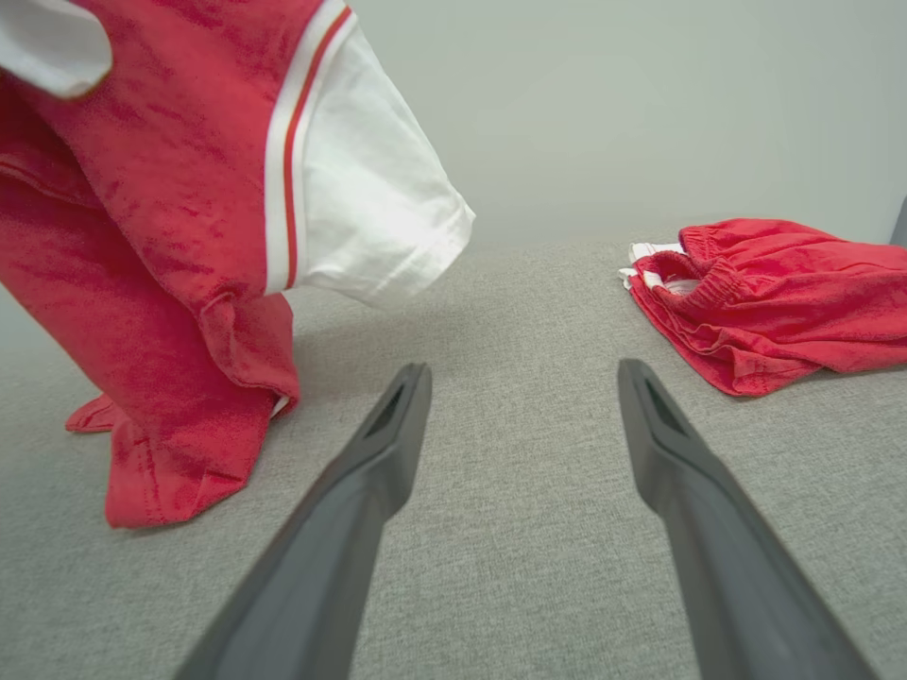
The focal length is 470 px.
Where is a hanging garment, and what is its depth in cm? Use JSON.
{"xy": [177, 217], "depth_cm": 19.1}
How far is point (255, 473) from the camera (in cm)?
24.0
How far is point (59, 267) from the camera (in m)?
0.187
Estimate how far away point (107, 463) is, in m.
0.259
